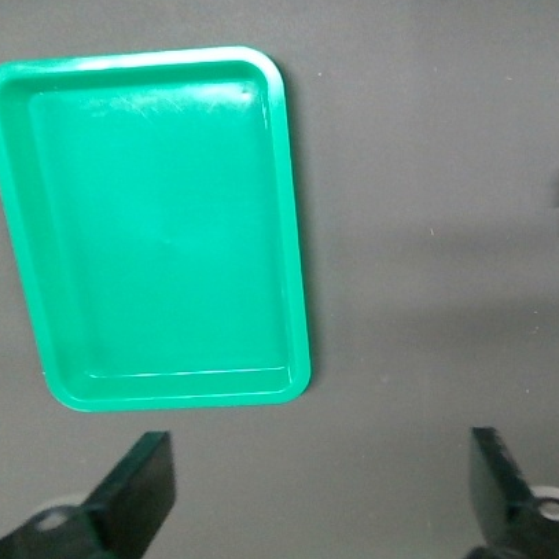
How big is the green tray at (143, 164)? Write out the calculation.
Actual span ≈ 33.2 cm
Edges: (128, 55), (162, 406)
Span in the image = √((162 − 128)² + (406 − 55)²) = 353 px
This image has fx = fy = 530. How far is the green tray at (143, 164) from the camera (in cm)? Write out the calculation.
Distance from the camera = focal length × actual span ÷ span in the image = 530 × 33.2 ÷ 353 = 49.8 cm
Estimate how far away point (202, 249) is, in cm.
51.4
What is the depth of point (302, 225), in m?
0.508
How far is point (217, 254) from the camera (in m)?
0.516
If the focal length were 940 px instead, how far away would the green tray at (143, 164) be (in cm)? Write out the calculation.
Distance from the camera = focal length × actual span ÷ span in the image = 940 × 33.2 ÷ 353 = 88.4 cm
